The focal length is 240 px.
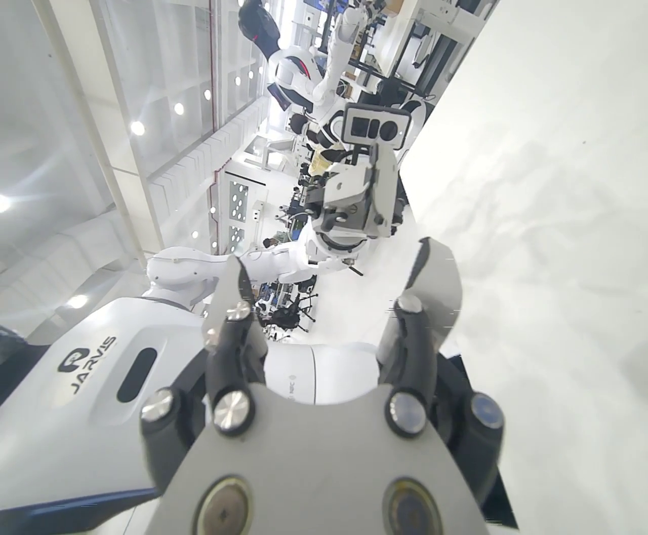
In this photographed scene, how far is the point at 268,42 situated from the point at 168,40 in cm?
357.9

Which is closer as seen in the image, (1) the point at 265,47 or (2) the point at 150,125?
(1) the point at 265,47

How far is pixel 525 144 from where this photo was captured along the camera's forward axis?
24.7 cm

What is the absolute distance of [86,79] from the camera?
2.613m

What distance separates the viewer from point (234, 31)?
4.441 metres

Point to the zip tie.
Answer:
(357, 270)

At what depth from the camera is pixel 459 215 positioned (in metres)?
0.314

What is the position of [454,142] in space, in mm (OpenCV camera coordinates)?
(203, -182, 370)

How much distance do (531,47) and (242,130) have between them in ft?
20.155

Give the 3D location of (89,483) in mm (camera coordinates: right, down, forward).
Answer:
(-277, 264, 252)

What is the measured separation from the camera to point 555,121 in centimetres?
22.3

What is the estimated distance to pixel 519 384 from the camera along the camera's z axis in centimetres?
19.0

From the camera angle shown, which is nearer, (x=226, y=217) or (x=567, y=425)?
(x=567, y=425)

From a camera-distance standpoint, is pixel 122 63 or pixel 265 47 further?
pixel 122 63

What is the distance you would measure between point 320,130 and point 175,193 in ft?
12.516

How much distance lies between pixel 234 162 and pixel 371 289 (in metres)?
4.789

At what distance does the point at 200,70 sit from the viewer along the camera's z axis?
419.8cm

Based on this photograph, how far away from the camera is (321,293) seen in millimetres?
3982
